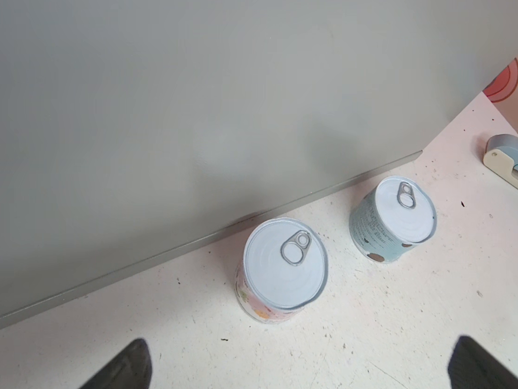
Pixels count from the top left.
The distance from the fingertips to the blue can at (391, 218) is 9.7 in.
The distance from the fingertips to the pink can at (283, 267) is 6.6 in.
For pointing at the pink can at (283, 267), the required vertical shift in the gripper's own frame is down.
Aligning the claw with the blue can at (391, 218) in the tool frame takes 3.8 in right and 3.5 in down.
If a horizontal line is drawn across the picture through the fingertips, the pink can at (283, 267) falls above it.
